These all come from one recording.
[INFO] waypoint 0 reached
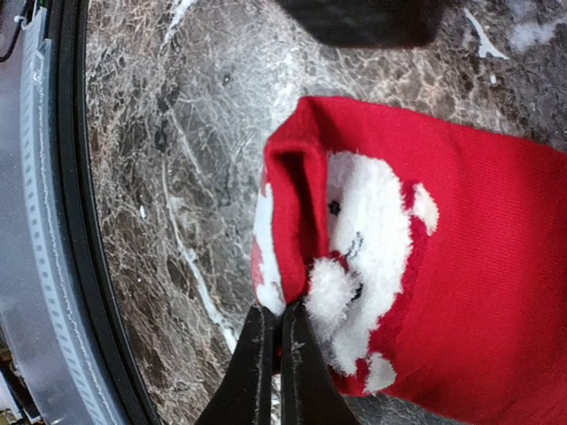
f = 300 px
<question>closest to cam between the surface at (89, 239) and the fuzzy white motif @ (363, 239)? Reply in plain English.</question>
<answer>The fuzzy white motif @ (363, 239).</answer>
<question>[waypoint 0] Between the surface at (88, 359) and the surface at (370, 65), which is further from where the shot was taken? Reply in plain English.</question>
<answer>The farther one is the surface at (88, 359).</answer>
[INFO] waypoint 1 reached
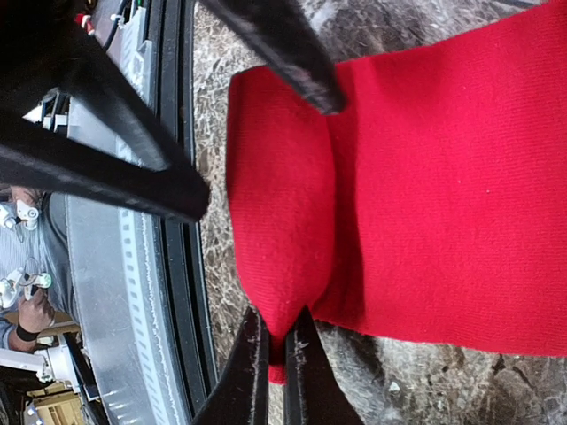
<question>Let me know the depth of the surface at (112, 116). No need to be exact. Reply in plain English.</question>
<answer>The depth is 74 mm.</answer>
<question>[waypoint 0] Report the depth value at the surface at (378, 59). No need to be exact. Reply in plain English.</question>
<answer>74 mm, roughly.</answer>
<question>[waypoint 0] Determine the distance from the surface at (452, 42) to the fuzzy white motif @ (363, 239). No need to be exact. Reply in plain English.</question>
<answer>Estimated: 60 mm.</answer>
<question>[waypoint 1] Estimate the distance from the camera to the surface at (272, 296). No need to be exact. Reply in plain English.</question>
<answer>74 mm, roughly.</answer>
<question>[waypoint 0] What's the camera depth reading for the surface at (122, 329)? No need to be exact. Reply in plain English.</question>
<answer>Looks like 148 mm.</answer>
